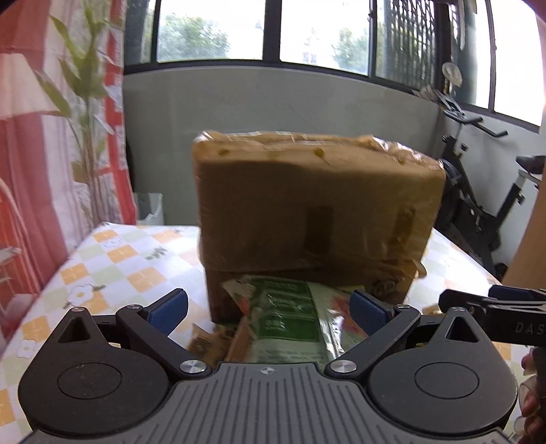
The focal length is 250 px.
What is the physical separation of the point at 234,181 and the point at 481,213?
54.73 inches

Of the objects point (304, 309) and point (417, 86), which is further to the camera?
point (417, 86)

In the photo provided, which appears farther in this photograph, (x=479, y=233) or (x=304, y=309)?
(x=479, y=233)

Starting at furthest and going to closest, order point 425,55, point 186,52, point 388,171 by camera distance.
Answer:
point 425,55 → point 186,52 → point 388,171

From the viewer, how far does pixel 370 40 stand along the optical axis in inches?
53.55

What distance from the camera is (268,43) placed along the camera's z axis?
4.268 feet

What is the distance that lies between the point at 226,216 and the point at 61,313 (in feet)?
1.047

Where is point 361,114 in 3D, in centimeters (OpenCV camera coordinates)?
(62.0, -77.7, 150.2)

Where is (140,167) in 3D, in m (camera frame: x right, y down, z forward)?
(-0.761, -0.379, 1.356)

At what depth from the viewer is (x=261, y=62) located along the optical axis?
1.350 metres

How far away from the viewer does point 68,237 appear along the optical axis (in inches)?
17.98

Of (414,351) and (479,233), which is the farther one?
(479,233)

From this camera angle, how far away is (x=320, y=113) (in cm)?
145.4

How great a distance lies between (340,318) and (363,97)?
1.688 m

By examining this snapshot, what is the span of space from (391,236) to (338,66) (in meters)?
1.663

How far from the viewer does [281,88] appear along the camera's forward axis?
4.389 ft

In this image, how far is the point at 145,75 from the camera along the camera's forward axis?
1129 millimetres

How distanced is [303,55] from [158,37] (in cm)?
94.3

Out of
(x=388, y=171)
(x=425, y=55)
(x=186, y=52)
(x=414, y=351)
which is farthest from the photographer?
(x=425, y=55)

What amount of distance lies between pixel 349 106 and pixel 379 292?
149.6cm

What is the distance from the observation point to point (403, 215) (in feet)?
0.879

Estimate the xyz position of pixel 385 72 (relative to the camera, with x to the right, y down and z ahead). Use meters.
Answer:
(0.894, -1.206, 1.528)

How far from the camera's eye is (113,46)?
1.643ft
